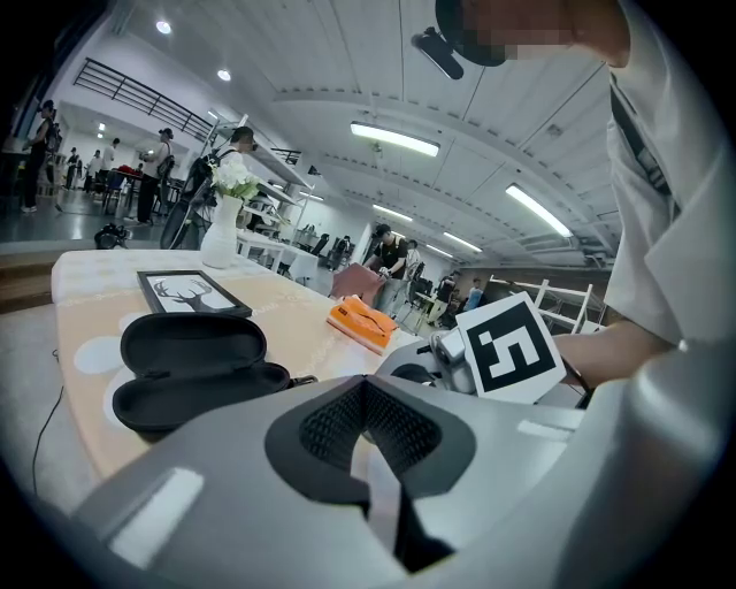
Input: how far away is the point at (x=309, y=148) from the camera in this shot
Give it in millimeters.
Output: Somewhere near 3178 millimeters.
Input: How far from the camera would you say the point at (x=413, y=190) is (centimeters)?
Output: Somewhere near 336.4 centimeters.
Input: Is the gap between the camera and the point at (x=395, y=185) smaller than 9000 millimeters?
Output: yes
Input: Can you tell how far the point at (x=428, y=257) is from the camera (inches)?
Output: The camera is 191.6 inches from the point at (x=428, y=257).
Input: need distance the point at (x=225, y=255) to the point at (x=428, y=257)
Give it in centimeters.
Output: Straight line: 511.3 centimeters.
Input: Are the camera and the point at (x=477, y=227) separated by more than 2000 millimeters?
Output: yes
